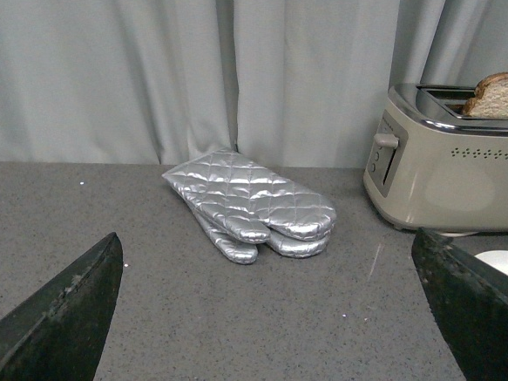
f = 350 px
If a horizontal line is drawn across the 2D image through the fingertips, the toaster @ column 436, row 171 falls above it.
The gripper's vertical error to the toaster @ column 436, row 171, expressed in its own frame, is 16 cm down.
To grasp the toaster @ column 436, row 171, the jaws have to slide right.
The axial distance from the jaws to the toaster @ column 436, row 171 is 32 cm.
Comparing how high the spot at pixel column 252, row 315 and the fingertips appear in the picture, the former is lower.
